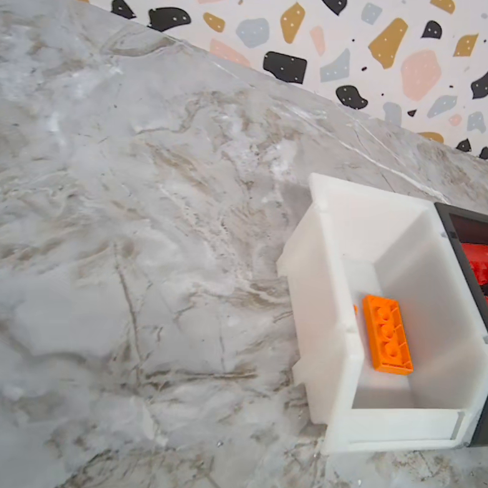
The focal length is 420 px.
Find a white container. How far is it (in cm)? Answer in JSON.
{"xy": [366, 244], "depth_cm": 38.3}
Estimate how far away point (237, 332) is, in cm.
31.5
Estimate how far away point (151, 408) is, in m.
0.263
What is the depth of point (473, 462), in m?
0.340
